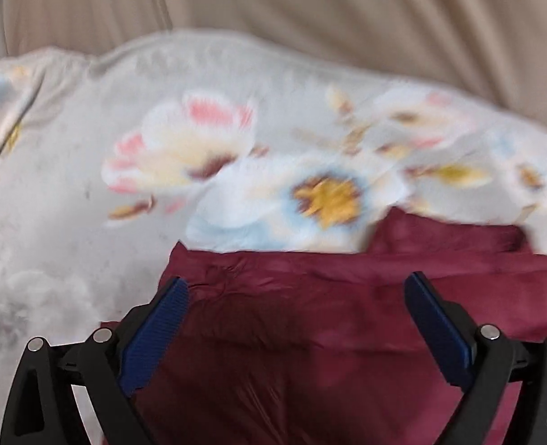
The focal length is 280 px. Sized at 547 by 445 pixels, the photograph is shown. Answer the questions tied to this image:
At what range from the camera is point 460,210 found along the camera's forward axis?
0.858 feet

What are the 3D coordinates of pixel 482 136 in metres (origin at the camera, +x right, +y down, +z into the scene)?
(0.302, -0.118, 0.308)

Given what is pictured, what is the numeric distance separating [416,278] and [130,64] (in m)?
0.47

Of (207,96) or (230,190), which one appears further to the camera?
(207,96)

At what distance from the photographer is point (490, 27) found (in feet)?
0.82

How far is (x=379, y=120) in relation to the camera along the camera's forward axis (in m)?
0.34

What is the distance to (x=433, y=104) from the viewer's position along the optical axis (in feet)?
1.18

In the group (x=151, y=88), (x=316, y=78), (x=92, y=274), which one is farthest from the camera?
(x=316, y=78)

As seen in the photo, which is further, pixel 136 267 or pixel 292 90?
pixel 292 90

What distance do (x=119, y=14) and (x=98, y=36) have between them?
68mm

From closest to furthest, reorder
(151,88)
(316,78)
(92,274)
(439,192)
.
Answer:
(92,274) < (439,192) < (151,88) < (316,78)

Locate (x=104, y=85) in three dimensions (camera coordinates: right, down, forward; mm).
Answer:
(-278, -209, 351)

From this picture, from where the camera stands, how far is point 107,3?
1.013 feet

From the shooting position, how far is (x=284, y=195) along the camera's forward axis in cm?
27.3

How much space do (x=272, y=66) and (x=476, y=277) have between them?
1.281 ft

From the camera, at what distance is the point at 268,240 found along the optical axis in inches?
9.57

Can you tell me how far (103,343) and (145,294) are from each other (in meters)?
0.14

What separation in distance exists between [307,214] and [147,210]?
6.22 inches

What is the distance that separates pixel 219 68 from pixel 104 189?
23.1 centimetres

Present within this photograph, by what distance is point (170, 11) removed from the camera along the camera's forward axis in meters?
0.34

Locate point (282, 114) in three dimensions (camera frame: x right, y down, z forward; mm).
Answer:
(11, -144, 356)

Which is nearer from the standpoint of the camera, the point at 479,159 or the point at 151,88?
the point at 479,159

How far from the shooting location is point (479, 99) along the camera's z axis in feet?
1.25
